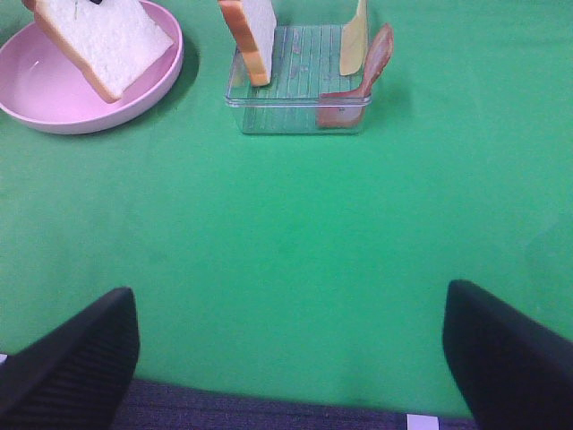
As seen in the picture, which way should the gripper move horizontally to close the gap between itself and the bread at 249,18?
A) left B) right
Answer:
A)
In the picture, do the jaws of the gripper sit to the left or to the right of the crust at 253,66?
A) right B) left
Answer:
A)
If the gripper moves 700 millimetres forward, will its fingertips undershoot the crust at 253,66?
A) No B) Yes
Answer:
A)
